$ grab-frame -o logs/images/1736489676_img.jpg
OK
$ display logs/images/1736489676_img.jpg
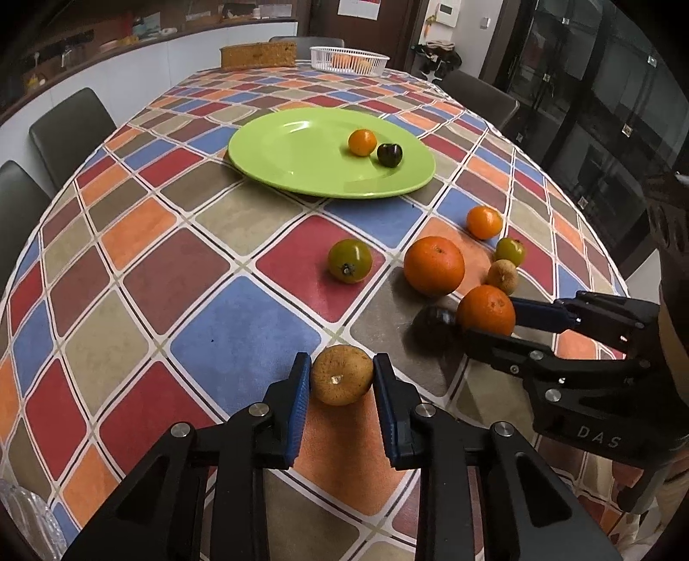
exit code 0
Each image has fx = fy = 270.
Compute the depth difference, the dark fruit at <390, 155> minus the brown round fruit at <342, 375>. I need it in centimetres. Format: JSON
{"result_cm": 13.5}

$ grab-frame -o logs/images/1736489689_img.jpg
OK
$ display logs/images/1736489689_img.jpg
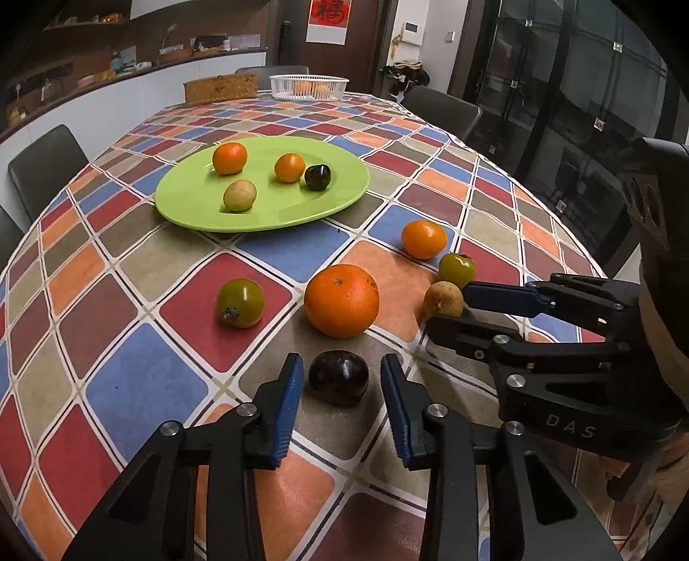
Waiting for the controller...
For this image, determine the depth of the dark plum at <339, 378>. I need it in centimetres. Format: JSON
{"result_cm": 11.1}

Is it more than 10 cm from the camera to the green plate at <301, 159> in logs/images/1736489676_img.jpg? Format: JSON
{"result": true}

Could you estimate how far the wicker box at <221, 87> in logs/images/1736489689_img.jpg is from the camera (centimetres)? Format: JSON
{"result_cm": 60.2}

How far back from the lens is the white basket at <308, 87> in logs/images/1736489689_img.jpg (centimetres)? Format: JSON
{"result_cm": 58.6}

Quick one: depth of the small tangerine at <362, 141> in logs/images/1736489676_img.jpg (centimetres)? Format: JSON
{"result_cm": 23.9}

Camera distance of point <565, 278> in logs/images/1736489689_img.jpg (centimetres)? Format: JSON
{"result_cm": 12.8}

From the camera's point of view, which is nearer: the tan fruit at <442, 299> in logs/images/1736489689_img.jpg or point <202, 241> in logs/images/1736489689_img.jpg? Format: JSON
{"result": "tan fruit at <442, 299> in logs/images/1736489689_img.jpg"}

